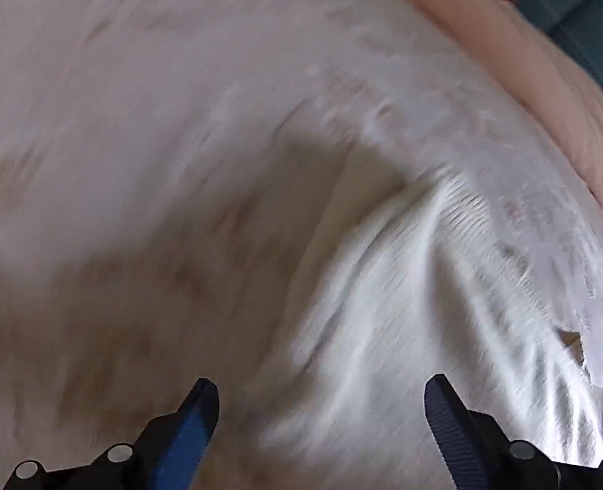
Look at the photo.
(1) Checking: how far is the surface at 458,436 from the surface at 130,85?
Solution: 9.4 inches
(2) The surface at 333,108 — depth?
Solution: 11.0 inches
(3) How much distance separates the camera from the surface at 133,14?
Solution: 8.7 inches
